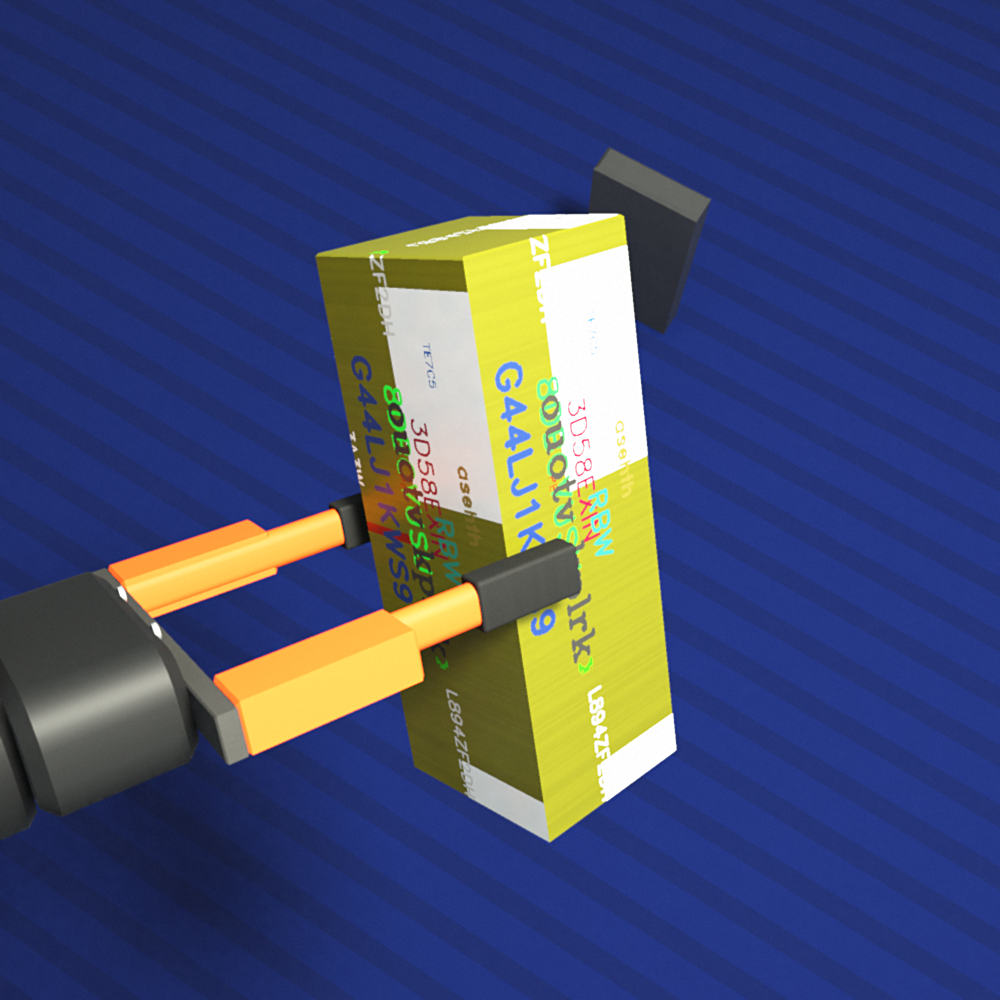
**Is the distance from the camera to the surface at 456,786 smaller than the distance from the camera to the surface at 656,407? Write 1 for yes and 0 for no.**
1

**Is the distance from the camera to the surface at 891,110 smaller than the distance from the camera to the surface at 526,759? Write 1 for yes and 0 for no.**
0

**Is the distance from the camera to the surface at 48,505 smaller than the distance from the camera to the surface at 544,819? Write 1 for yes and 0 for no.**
0

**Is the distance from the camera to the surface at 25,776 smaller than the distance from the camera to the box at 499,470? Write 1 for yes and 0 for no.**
1

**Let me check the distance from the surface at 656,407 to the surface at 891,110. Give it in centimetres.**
Approx. 54.9 cm.

